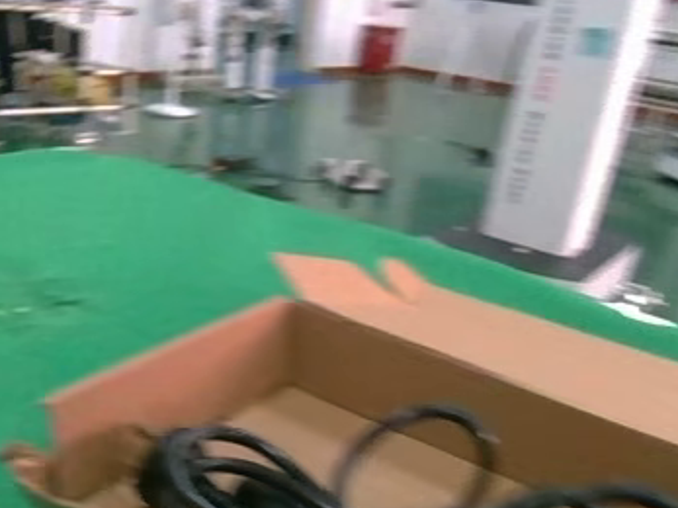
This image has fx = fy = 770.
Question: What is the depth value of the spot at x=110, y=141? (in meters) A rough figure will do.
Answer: Its depth is about 4.7 m.

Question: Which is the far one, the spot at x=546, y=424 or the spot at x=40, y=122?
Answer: The more distant is the spot at x=40, y=122.

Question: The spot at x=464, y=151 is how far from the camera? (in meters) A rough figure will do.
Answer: The depth is 5.4 m.

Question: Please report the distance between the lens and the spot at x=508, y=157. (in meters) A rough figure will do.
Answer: Roughly 2.5 m.

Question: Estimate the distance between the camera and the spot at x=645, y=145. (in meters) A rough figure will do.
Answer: I'd say 6.1 m.

